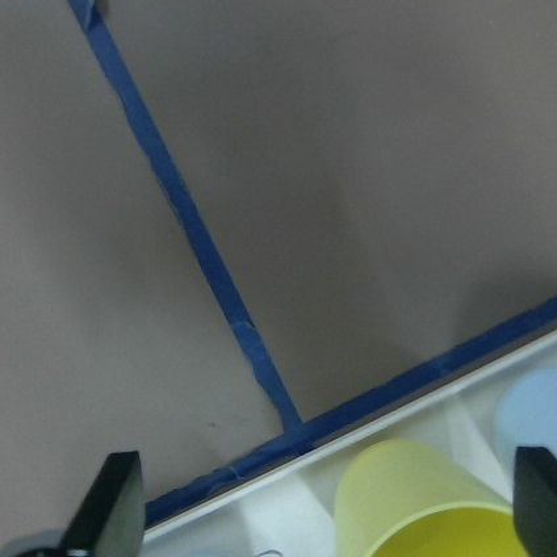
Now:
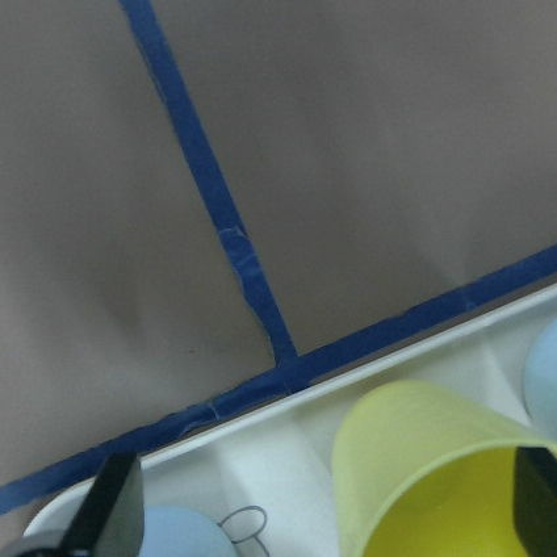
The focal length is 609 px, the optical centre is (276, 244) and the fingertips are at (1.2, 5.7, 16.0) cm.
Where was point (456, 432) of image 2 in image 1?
[434, 489]
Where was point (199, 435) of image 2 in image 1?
[223, 495]
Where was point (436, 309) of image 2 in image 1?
[416, 377]
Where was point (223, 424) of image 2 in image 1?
[244, 485]
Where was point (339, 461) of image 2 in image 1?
[340, 511]
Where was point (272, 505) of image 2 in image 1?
[287, 548]
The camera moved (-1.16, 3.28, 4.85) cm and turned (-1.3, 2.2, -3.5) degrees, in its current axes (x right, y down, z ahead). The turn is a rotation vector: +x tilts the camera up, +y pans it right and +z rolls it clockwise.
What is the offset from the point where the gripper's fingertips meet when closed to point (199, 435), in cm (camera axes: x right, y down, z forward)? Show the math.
In image 1: (223, 495)
Lens distortion: small
Without the rotation = (223, 495) rotated by (1.3, -2.2, 3.5) degrees = (185, 476)
Shift in y = 476 - 435 = 41 px
Pixels from centre = 476 - 244 = 232 px
Depth = (focal length × move down - pixels from centre × move ahead) / shift = (609 × 3.28 - 232 × 4.85) / 41 = (1997.52 - 1125.2) / 41 = 872.32 / 41 = 21.3 cm
Right of the camera = (x - centre x) × depth / focal length = (199 - 276) × 21.3 / 609 = -2.7 cm
Down from the camera = (y - centre y) × depth / focal length = (435 - 244) × 21.3 / 609 = 6.7 cm
From the fingertips = (right, down, depth) - fingertips = (-2.7, 6.7, 21.3) - (1.2, 5.7, 16.0) = (-3.9, 1.0, 5.3) cm
Would closing now pinch that exact spot? no
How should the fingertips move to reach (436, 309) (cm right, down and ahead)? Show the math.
In image 1: (416, 377)
Lens distortion: small
Without the rotation = (416, 377) rotated by (1.3, -2.2, 3.5) degrees = (383, 369)
Shift in y = 369 - 309 = 60 px
Pixels from centre = 369 - 244 = 125 px
Depth = (focal length × move down - pixels from centre × move ahead) / shift = (609 × 3.28 - 125 × 4.85) / 60 = (1997.52 - 606.25) / 60 = 1391.27 / 60 = 23.2 cm
Right of the camera = (x - centre x) × depth / focal length = (436 - 276) × 23.2 / 609 = 6.1 cm
Down from the camera = (y - centre y) × depth / focal length = (309 - 244) × 23.2 / 609 = 2.5 cm
From the fingertips = (right, down, depth) - fingertips = (6.1, 2.5, 23.2) - (1.2, 5.7, 16.0) = (4.9, -3.2, 7.2) cm
Would closing now pinch that exact spot? no
